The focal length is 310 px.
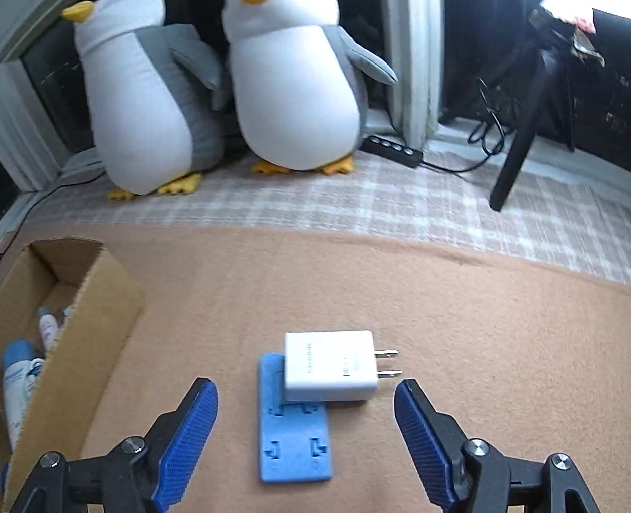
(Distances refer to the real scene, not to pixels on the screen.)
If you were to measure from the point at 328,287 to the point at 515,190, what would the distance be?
22.5 centimetres

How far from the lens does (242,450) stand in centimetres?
14.6

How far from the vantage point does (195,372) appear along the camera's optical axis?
181 mm

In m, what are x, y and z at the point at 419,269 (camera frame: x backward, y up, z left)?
(-0.214, -0.008, -0.074)

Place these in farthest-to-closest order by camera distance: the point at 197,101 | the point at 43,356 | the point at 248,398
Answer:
the point at 197,101
the point at 43,356
the point at 248,398

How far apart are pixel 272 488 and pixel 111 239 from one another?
30.2 centimetres

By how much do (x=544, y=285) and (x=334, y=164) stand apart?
0.724ft

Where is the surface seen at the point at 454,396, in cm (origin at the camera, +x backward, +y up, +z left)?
(-15.2, -7.7, -8.1)

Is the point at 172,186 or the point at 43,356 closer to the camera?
the point at 43,356

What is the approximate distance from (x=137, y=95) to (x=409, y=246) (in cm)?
29.4

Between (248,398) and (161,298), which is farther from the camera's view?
(161,298)

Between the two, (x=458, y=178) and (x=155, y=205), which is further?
(x=155, y=205)

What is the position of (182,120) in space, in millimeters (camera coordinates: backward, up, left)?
(-280, 145, 134)

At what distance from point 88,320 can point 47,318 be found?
0.331 ft

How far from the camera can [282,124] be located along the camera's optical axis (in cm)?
25.8

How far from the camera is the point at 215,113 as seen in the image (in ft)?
0.996

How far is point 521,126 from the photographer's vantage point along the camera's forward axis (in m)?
0.207

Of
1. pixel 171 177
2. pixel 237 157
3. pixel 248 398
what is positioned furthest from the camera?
pixel 237 157

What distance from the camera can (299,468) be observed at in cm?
13.1

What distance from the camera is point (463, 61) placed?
0.839 feet

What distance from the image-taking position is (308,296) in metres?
0.210

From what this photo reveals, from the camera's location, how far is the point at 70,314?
0.145 m

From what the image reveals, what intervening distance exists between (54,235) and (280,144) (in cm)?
36.0
